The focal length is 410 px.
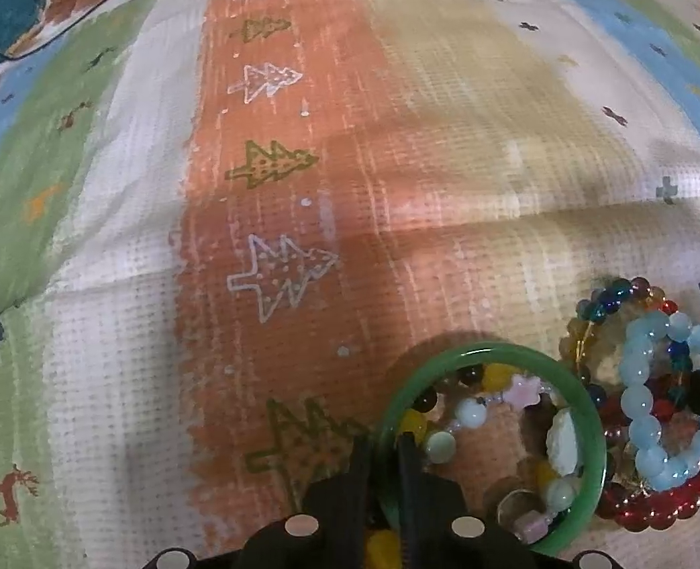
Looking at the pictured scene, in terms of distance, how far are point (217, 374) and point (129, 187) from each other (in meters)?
0.114

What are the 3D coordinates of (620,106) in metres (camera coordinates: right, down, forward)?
(0.159, -0.117, 0.196)

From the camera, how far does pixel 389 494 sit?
0.109 meters

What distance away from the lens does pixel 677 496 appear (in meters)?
0.102

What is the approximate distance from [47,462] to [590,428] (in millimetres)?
200

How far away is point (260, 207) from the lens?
0.167m

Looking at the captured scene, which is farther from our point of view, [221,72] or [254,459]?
[221,72]

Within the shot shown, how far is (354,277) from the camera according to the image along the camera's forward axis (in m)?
0.150

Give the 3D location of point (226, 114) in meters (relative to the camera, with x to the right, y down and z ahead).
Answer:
(-0.067, -0.093, 0.202)

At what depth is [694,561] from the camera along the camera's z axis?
0.088 meters

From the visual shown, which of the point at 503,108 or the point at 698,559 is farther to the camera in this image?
the point at 503,108

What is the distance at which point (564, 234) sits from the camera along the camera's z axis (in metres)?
0.153

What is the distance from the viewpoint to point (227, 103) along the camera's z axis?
20.6cm

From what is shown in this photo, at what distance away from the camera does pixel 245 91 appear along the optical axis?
0.691ft

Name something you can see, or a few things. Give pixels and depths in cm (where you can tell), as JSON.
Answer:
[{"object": "green bangle", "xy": [594, 436]}, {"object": "striped blanket", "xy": [120, 321], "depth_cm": 14.5}, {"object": "mixed bead string", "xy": [476, 411]}, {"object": "red bead bracelet", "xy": [654, 506]}]

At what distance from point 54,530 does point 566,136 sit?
0.289 metres

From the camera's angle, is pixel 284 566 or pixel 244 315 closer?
pixel 284 566

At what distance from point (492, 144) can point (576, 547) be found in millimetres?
173
